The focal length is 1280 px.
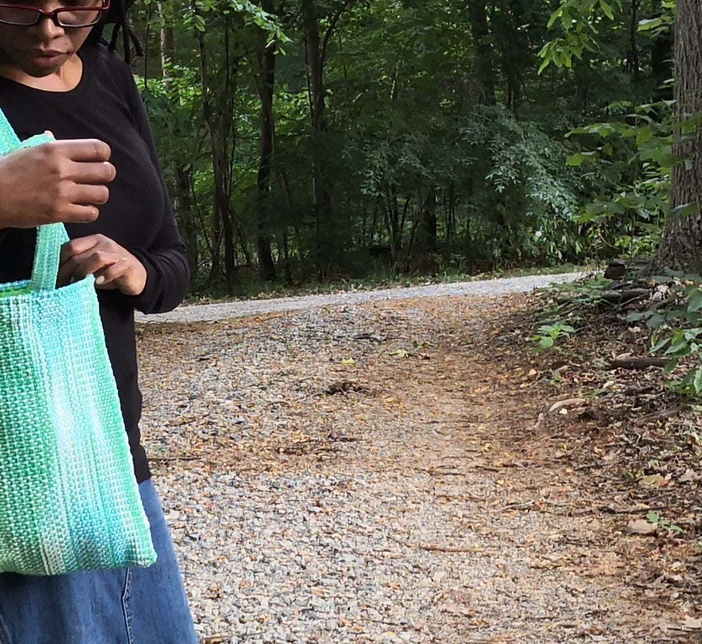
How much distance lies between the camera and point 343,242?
715 inches

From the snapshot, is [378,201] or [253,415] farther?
[378,201]

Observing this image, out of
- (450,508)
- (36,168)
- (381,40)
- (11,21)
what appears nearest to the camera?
(36,168)

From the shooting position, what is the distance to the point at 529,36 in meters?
17.6

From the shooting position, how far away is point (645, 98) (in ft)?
58.2

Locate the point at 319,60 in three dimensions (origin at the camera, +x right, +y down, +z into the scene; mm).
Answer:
(-452, -3543, 17624)

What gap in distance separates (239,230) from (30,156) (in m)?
17.2

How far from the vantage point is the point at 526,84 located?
18.2 m

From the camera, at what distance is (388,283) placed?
16.5 meters

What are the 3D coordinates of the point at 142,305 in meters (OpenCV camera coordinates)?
(-0.31, -0.02, 1.89)

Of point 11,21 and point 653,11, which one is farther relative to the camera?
point 653,11

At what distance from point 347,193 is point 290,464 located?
11.5 metres

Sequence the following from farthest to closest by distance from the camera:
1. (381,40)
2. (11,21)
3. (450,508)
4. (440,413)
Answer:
(381,40) → (440,413) → (450,508) → (11,21)

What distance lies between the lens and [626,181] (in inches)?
655

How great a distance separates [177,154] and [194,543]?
13.0 m

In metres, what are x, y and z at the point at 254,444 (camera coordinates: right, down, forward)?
(-0.53, 0.67, 7.03)

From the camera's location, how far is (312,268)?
18.4 meters

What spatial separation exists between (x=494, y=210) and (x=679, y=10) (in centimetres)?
945

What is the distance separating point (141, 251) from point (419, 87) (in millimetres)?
16304

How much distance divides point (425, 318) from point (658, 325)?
2712 millimetres

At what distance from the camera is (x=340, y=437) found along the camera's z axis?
7053 mm

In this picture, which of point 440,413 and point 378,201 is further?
point 378,201

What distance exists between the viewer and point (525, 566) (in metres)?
5.06
